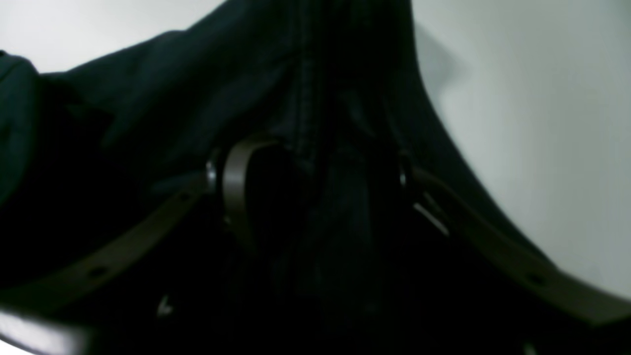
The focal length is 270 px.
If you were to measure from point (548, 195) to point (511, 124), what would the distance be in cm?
2.9

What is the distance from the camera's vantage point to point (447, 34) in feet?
0.378

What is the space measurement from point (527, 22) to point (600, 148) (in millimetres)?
59

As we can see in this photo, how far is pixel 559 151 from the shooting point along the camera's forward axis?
101 mm

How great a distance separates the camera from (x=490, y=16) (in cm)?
11.5

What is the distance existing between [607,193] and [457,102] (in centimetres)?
6.2

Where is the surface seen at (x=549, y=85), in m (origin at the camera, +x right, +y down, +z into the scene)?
(0.093, -0.037, 0.106)

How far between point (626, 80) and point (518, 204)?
68mm

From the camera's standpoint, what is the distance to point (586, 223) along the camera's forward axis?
0.095 metres

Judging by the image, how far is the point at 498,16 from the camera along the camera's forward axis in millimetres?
114

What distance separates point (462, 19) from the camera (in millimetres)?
116

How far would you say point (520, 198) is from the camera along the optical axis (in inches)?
3.92

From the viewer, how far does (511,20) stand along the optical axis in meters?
0.113

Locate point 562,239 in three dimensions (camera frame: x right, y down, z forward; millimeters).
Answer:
(88, 22, 95)
